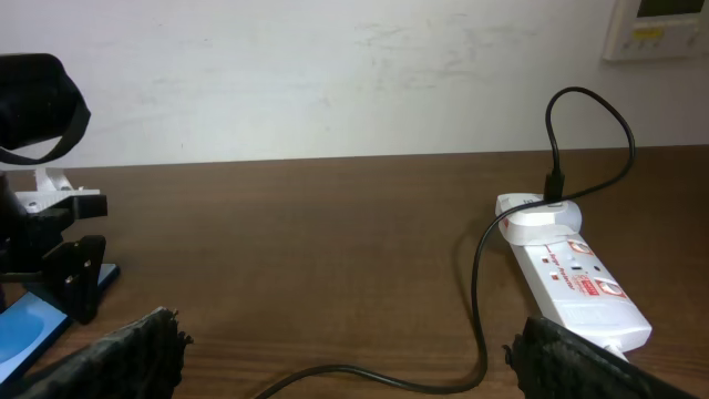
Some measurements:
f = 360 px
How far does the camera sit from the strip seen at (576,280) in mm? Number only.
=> 299
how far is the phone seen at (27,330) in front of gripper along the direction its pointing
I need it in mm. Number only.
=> 164
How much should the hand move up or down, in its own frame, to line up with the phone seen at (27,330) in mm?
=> 166 down
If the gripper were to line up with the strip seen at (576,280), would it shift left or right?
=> right
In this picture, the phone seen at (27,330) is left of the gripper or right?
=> left
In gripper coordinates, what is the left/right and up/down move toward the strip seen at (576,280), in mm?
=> 188 right; 116 down
